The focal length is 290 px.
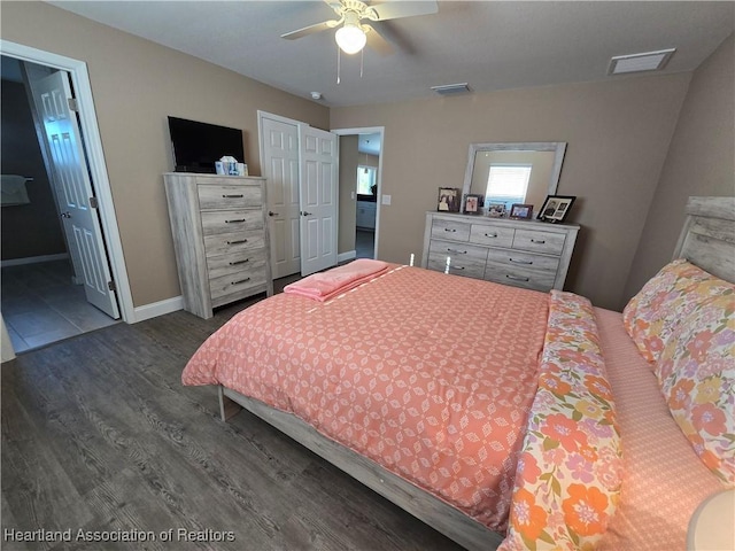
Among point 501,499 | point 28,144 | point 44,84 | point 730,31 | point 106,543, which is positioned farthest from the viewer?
point 28,144

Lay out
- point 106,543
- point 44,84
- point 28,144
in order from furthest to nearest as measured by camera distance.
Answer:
1. point 28,144
2. point 44,84
3. point 106,543

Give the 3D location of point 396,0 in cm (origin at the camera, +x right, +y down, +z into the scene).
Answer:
(15, -137, 142)

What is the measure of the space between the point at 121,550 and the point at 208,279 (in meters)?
2.01

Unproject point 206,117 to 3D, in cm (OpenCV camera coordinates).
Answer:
(-161, -157, 286)

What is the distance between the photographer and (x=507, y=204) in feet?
10.6

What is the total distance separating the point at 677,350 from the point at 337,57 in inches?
116

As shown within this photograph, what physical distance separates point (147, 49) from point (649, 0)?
3489mm

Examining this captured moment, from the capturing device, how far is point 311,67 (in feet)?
8.98

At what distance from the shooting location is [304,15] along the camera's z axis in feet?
6.28

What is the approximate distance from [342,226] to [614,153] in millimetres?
3500

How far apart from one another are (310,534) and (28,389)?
79.8 inches

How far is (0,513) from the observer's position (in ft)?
3.77

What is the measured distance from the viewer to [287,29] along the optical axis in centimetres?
211

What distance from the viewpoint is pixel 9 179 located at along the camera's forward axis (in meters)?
3.85

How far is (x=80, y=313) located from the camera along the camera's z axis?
2.73 metres

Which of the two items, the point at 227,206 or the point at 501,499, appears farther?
the point at 227,206

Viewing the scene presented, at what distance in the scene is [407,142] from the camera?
3701mm

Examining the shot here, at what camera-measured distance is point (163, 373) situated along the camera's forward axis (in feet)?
6.59

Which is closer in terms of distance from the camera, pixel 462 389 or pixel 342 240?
pixel 462 389

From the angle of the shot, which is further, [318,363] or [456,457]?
[318,363]

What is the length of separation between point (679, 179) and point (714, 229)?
111 cm

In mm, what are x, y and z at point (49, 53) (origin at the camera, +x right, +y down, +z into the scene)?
(-2170, -1519, 1961)
